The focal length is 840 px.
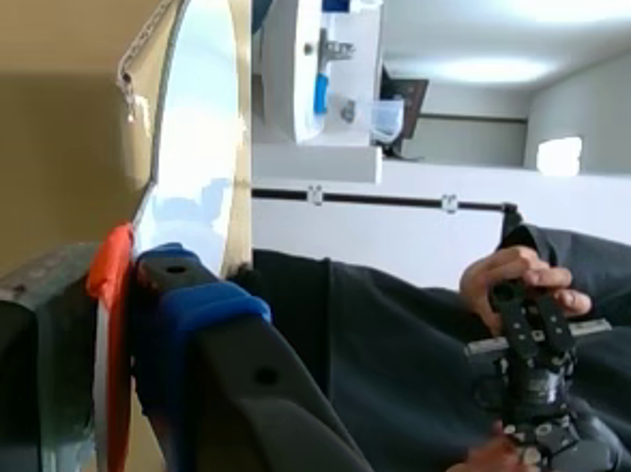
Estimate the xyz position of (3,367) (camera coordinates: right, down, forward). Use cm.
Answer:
(-3.2, 1.3, 8.2)

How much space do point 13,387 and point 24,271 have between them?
0.020 metres

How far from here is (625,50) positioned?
277.6 centimetres

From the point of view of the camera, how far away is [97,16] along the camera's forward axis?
4.65 inches

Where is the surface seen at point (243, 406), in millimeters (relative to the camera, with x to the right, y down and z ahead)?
(-7, 16, 78)

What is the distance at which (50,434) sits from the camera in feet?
0.314

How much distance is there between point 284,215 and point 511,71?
2.900 ft

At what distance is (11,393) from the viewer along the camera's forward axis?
3.30 inches

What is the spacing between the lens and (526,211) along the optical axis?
8.702ft

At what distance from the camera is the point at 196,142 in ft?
0.463

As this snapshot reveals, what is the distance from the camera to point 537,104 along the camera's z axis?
2.838 metres

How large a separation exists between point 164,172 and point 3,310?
1.58 inches

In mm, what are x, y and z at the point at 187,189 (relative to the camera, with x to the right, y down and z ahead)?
(-21, -8, 137)

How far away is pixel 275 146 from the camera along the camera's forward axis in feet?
8.010

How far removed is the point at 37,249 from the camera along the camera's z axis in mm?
120
